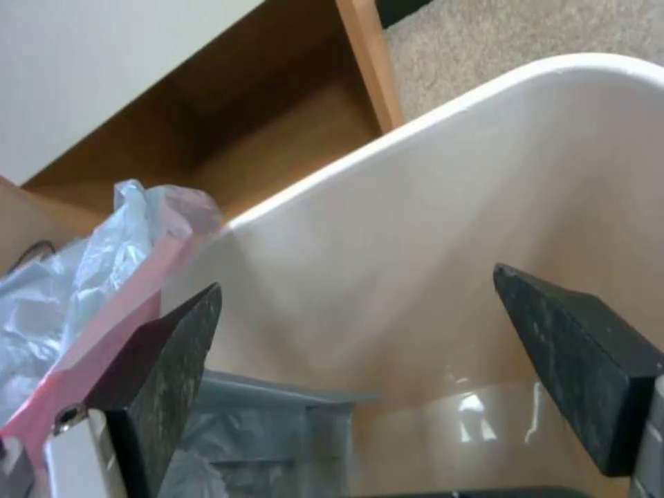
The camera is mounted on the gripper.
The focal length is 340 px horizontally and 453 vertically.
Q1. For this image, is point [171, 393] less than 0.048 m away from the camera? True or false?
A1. false

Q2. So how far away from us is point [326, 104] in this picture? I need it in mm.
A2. It's roughly 545 mm from the lens.

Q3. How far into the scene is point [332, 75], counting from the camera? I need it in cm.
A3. Around 56.8 cm.

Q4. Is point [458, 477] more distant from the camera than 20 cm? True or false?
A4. true

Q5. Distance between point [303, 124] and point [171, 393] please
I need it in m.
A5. Straight line: 0.491 m.

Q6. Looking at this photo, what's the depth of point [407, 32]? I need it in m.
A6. Around 0.656 m.

